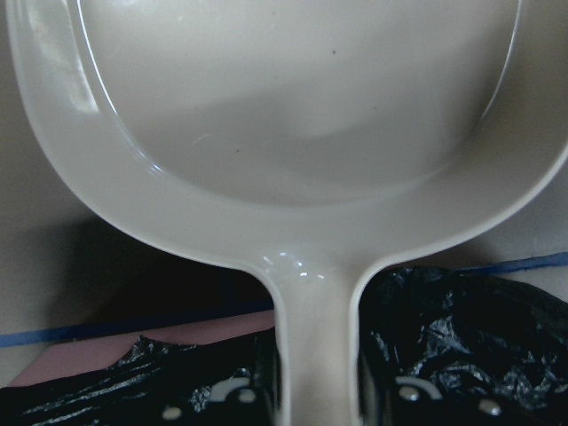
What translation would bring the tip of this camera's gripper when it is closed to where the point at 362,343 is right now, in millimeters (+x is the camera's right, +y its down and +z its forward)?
(17, -9, -7)

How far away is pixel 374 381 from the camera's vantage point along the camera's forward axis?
12.7 centimetres

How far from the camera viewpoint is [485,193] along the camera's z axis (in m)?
0.188

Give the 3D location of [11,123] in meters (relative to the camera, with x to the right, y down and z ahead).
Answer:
(-0.156, -0.051, 0.235)

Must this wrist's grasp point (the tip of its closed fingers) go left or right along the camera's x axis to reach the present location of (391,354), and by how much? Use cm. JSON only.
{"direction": "right", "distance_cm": 3.4}

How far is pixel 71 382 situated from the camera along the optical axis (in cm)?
22.2

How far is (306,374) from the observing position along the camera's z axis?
15.7 cm

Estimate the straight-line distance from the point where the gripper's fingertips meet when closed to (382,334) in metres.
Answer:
0.040

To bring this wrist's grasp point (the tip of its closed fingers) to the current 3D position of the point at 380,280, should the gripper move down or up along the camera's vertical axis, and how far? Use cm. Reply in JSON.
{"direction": "up", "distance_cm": 2.2}

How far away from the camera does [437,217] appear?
0.191 metres

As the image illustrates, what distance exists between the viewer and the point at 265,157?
0.694 feet

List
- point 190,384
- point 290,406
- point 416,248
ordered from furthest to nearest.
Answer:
point 190,384 > point 416,248 > point 290,406

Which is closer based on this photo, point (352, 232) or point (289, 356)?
point (289, 356)

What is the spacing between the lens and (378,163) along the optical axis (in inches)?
8.29

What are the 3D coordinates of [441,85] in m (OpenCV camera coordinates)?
(0.078, -0.064, 0.207)

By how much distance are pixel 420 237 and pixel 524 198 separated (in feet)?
0.150

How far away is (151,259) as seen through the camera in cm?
26.3

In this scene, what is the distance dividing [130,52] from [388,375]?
0.186 m

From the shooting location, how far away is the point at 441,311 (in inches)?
7.55

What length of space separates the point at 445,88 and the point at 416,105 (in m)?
0.016

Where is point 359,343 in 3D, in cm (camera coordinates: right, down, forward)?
(2.7, 4.8, 15.3)

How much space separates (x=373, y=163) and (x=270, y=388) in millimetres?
127

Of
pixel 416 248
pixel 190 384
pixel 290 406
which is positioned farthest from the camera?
pixel 190 384

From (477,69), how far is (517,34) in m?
0.023

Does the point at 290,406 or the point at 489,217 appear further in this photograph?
the point at 489,217

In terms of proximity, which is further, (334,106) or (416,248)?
(334,106)

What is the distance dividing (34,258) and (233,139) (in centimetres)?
15.9
